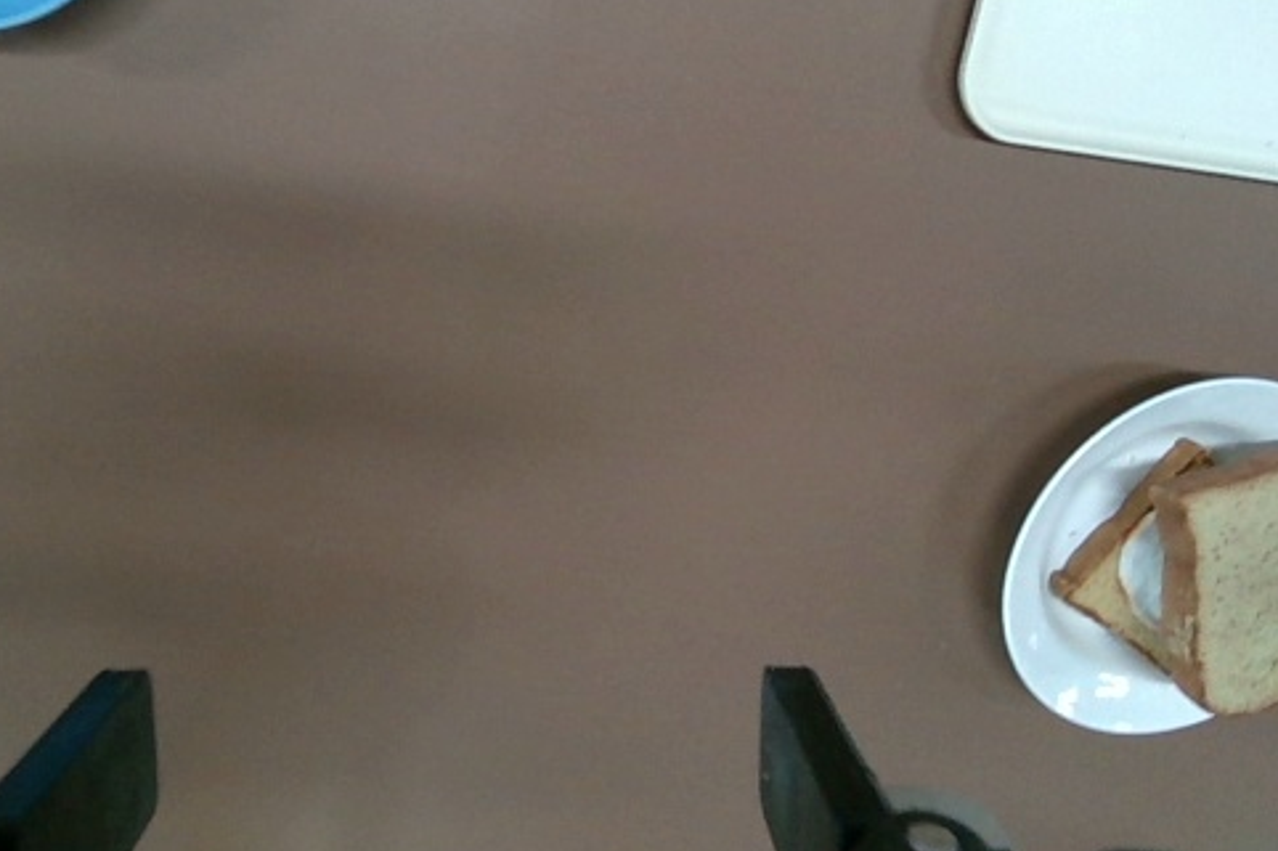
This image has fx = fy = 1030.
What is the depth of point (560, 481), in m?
0.526
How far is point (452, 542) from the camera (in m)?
0.527
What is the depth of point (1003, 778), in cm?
62.9
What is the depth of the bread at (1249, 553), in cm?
56.5
